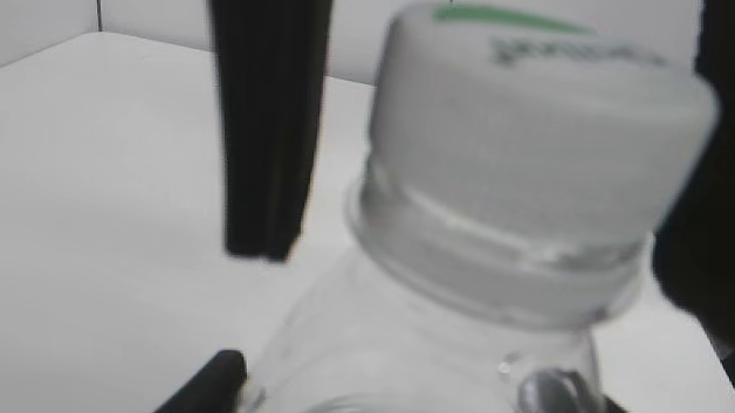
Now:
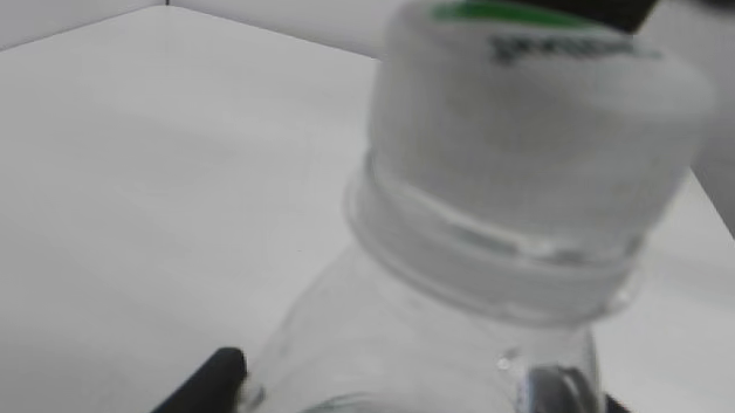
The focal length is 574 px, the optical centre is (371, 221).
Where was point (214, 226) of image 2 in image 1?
[154, 270]
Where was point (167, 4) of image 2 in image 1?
[100, 30]
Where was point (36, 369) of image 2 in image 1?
out of view
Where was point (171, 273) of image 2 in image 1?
[111, 324]
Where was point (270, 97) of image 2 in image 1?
[208, 126]
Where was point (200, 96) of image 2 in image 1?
[137, 131]
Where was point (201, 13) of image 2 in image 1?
[136, 38]
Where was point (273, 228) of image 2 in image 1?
[212, 267]
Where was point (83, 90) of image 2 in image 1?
[16, 135]
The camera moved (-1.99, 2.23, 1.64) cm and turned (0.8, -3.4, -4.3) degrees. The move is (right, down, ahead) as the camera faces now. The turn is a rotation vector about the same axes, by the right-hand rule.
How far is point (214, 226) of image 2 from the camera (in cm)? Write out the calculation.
Match in image 1: (154, 270)
Lens distortion: small
Corrected for the turn = (154, 270) rotated by (-0.8, 3.4, 4.3) degrees = (189, 262)
Shift in y = 262 − 226 = 36 px
Pixels from centre = 262 − 221 = 41 px
Depth = (focal length × move down − pixels from centre × move ahead) ÷ shift = (574 × 2.23 − 41 × 1.64) ÷ 36 = (1280.02 − 67.24) ÷ 36 = 1212.78 ÷ 36 = 33.7 cm
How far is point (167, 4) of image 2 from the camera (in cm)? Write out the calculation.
Match in image 1: (100, 30)
Lens distortion: small
Corrected for the turn = (100, 30) rotated by (-0.8, 3.4, 4.3) degrees = (156, 26)
Shift in y = 26 − 4 = 22 px
Pixels from centre = 26 − 221 = -195 px
Depth = (focal length × move down − pixels from centre × move ahead) ÷ shift = (574 × 2.23 − (-195) × 1.64) ÷ 22 = (1280.02 − (-319.8)) ÷ 22 = 1599.82 ÷ 22 = 72.7 cm
